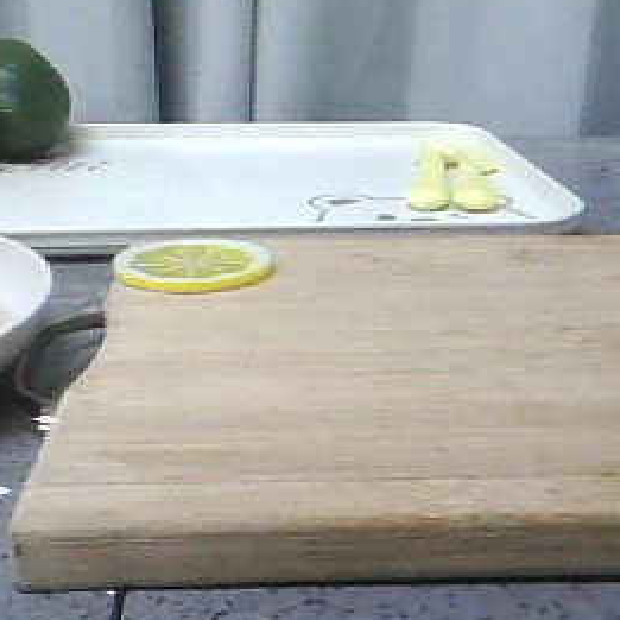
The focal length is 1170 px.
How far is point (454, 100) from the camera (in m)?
0.831
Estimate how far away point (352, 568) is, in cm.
25.8
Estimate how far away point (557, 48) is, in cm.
78.9
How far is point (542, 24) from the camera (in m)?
0.787
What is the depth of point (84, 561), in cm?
25.4
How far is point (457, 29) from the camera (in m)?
0.819
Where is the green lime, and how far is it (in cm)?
(20, 100), 65.0 cm
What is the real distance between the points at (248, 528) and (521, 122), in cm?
62.7
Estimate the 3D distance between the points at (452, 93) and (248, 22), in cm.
15.8
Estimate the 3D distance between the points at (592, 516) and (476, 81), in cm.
62.6
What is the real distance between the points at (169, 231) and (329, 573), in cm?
27.3
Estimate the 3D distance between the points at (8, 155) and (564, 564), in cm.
50.9
